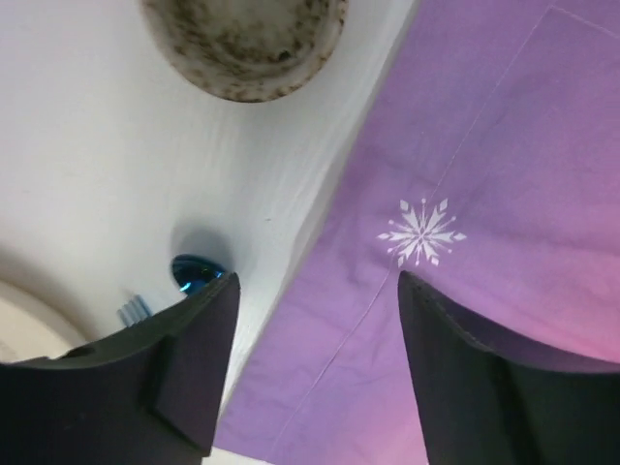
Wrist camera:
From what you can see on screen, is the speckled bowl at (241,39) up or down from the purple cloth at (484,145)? up
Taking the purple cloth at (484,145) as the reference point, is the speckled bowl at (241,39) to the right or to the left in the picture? left
